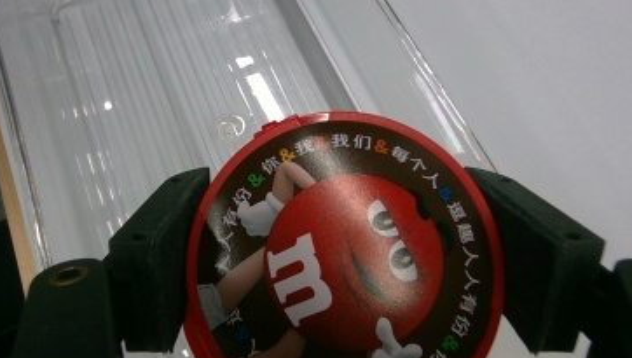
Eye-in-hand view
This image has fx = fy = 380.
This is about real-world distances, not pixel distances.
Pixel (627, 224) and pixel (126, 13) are 32.7 cm apart.
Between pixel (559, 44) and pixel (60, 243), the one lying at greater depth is pixel (559, 44).
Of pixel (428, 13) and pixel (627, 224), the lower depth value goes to pixel (627, 224).
